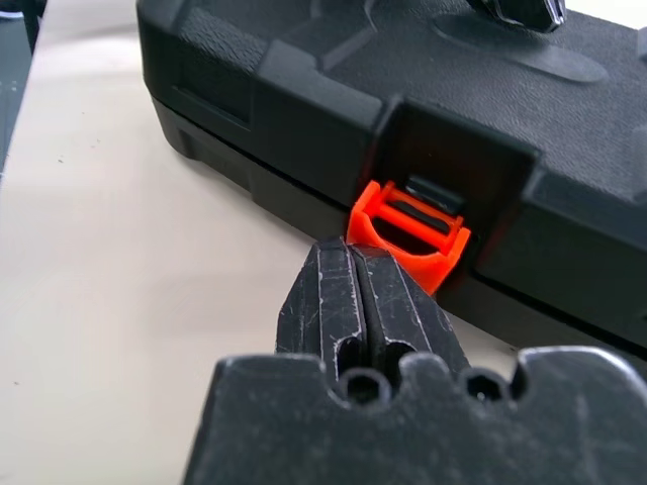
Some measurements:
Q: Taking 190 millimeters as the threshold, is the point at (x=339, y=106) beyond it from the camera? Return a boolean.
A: False
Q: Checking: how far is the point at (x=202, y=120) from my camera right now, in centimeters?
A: Approximately 13.0 centimeters
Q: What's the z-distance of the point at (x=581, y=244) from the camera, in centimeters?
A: Approximately 9.1 centimeters
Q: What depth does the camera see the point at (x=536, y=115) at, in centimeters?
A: Approximately 10.4 centimeters
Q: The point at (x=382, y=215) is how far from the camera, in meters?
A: Approximately 0.105 meters
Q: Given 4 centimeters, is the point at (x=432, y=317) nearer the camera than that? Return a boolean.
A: False
